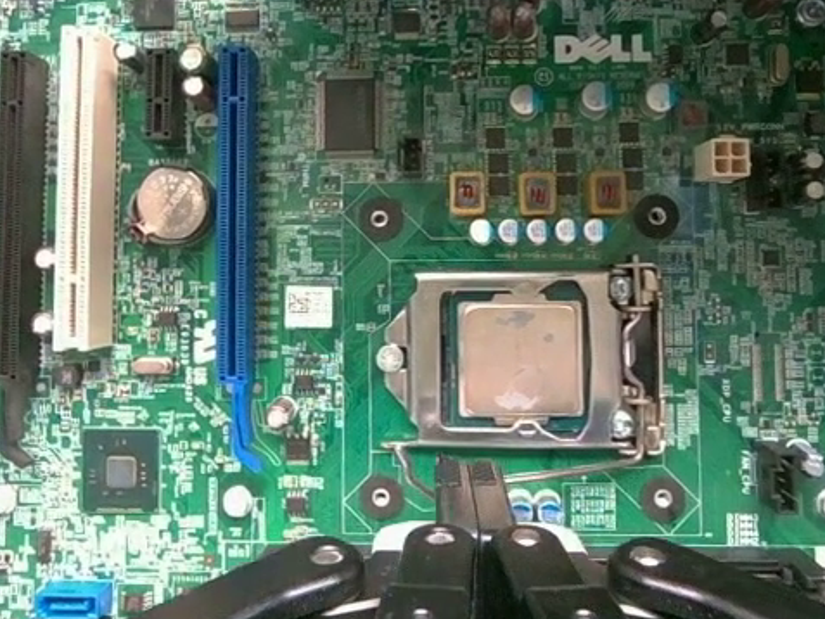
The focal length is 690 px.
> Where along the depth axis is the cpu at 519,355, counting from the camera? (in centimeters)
17.8 cm
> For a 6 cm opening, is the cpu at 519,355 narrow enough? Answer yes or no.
yes
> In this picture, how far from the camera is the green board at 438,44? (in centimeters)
19.0 cm
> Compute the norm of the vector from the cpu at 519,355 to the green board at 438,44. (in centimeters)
8.7 cm
